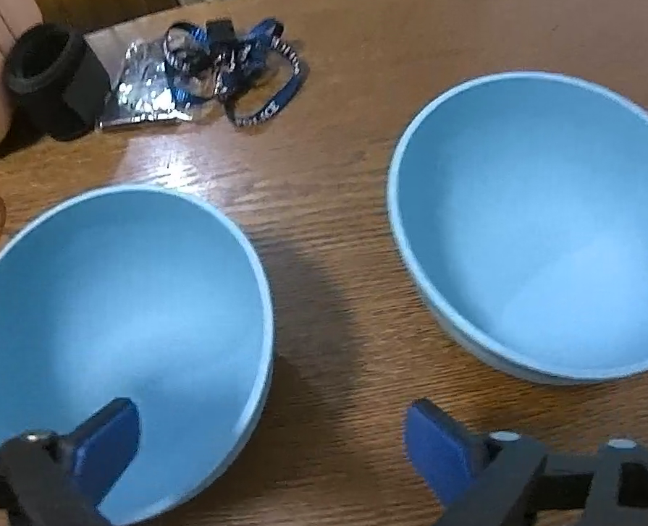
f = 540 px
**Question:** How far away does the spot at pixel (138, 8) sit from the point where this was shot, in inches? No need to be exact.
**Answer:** 21 inches

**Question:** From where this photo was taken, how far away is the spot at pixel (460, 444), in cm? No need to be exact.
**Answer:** 10 centimeters

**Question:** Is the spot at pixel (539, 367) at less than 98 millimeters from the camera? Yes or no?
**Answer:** no

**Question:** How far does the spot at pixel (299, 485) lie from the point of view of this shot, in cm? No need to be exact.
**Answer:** 23 centimeters

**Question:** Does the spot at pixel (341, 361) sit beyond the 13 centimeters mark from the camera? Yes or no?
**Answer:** yes

